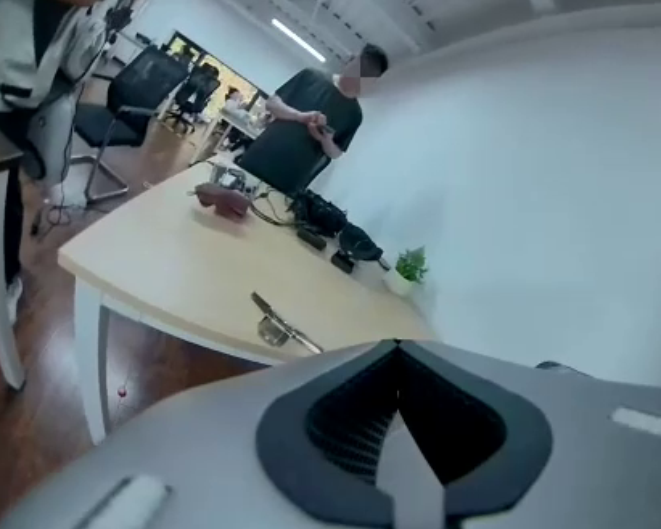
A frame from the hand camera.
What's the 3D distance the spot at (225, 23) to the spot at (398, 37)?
I get 3.25 m.
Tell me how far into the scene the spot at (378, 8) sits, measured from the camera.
The camera is 1.80 m from the spot at (378, 8).
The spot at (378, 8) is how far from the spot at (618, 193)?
About 3.04 m, straight-line.
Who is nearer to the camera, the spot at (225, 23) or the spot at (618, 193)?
The spot at (618, 193), it seems.
